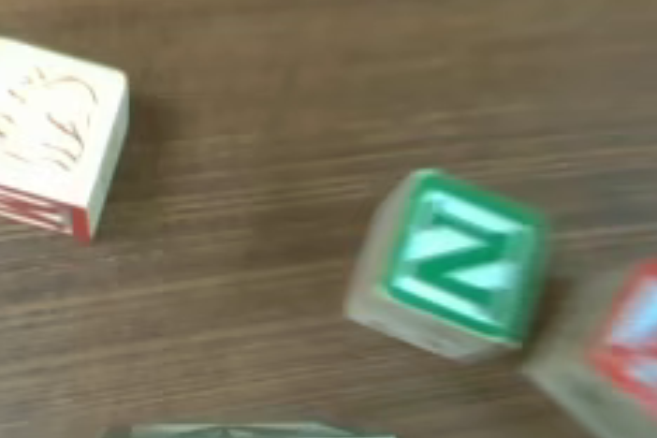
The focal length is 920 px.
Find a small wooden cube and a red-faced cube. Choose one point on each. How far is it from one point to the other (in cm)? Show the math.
Small wooden cube: pixel (450, 276), depth ~ 17.1 cm
Red-faced cube: pixel (655, 360), depth ~ 17.3 cm
Difference across the image ~ 4.3 cm
Depth difference = 17.3 - 17.1 = 0.2 cm
Straight-line distance = sqrt(difference across the image**2 + depth difference**2) = sqrt(4.3**2 + 0.2**2) = 4.3 cm
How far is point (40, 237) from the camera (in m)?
0.194
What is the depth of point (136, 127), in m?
0.204
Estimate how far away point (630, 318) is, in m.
0.173
